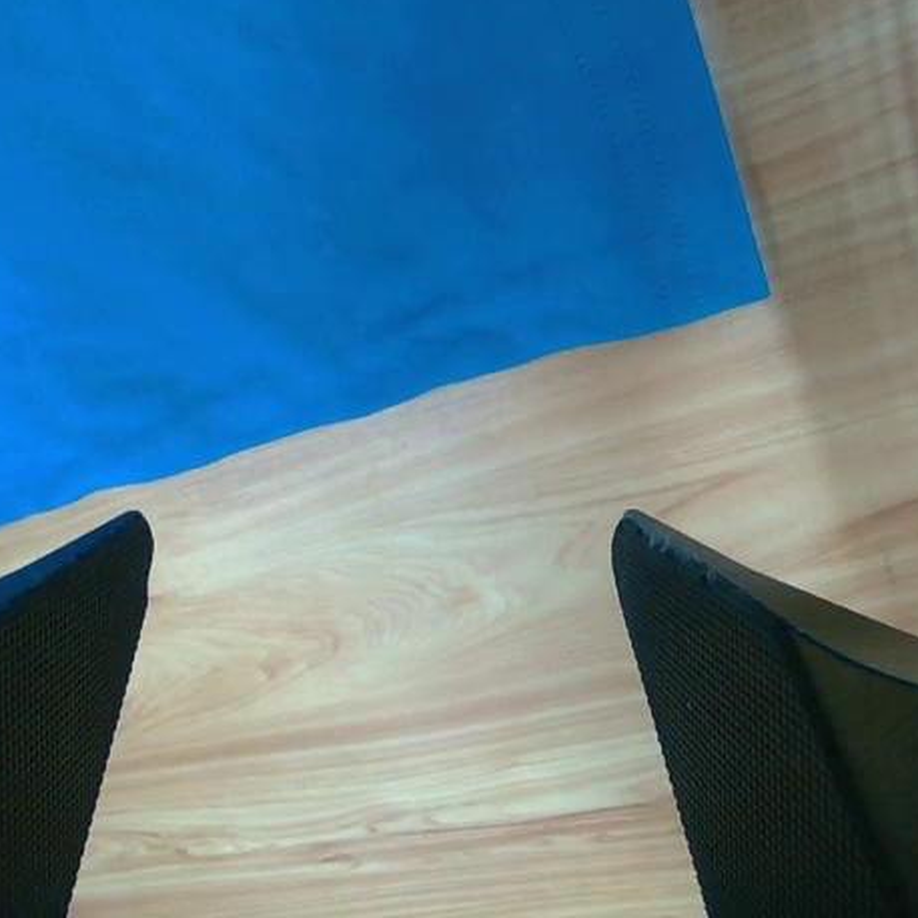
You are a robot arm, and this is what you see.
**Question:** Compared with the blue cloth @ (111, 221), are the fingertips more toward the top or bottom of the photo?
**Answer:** Bottom

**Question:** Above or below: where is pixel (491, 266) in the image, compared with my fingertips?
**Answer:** Above

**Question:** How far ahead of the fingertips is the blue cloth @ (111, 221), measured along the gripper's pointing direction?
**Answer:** 3.3 inches

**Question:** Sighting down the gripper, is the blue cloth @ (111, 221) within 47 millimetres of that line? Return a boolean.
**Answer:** False

